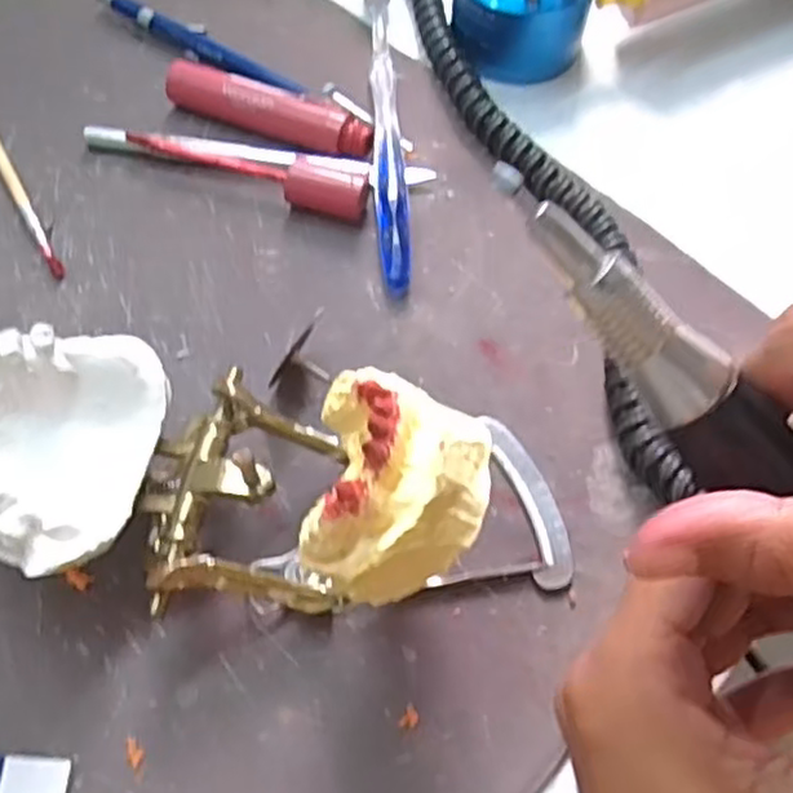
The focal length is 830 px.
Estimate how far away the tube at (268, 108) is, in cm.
33.3
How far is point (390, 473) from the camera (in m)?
0.185
